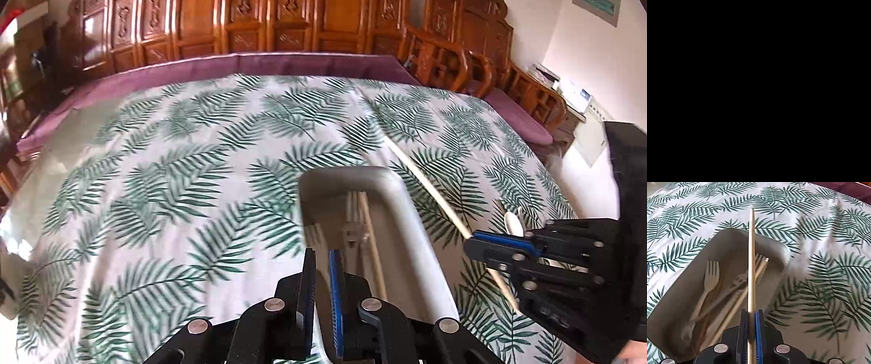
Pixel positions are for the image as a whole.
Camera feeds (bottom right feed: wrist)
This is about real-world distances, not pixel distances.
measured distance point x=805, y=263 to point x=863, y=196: 75.1 centimetres
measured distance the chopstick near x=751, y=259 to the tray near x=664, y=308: 14.0 centimetres
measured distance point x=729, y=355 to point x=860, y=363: 21.4 centimetres
